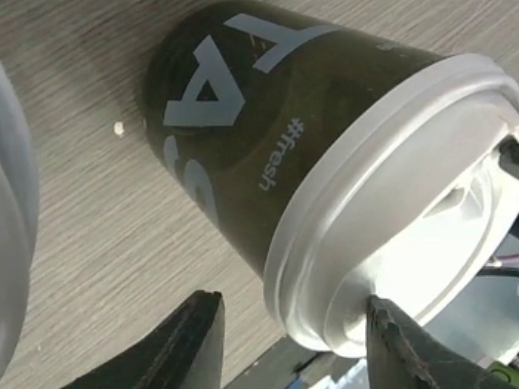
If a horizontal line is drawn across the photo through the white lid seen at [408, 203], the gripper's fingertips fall below it.
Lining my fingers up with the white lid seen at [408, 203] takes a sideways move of 0.026 meters to the right.
